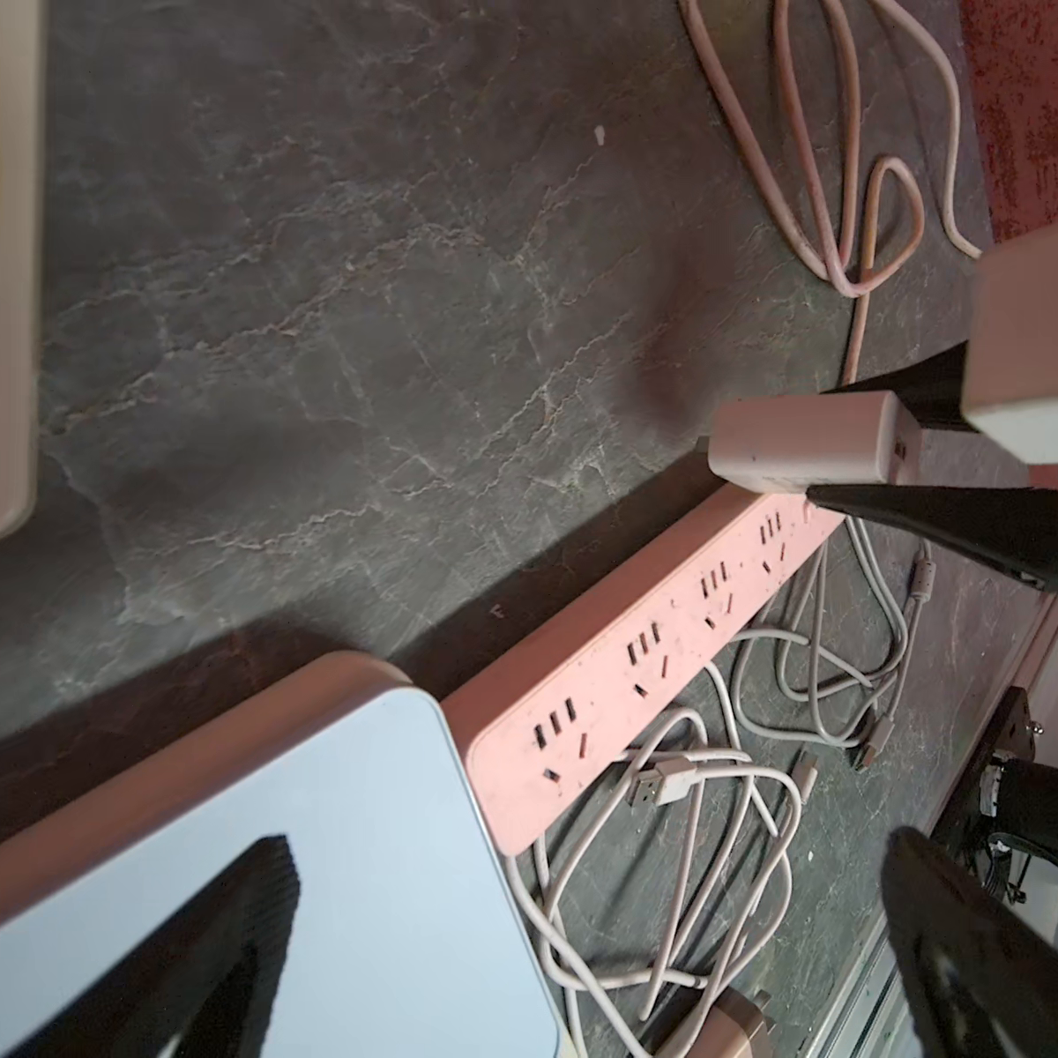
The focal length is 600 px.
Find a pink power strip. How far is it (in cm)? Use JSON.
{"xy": [561, 703], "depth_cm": 18.7}
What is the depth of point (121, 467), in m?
0.142
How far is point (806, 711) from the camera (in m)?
0.326
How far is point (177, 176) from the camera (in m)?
0.151
